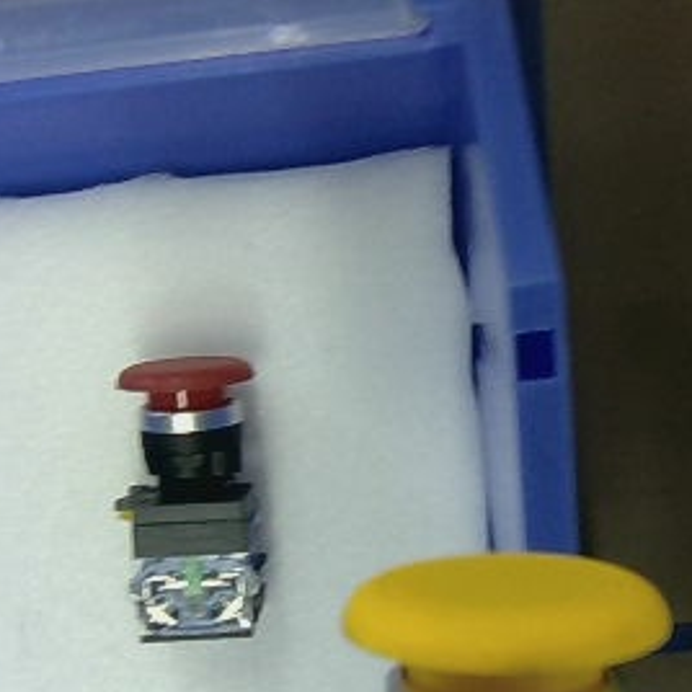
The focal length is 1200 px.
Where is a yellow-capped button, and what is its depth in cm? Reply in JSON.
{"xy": [512, 631], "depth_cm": 14.4}
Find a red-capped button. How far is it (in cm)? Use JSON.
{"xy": [187, 386], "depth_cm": 33.5}
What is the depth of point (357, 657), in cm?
36.1
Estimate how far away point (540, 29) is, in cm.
36.3
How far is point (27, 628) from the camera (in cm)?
35.6
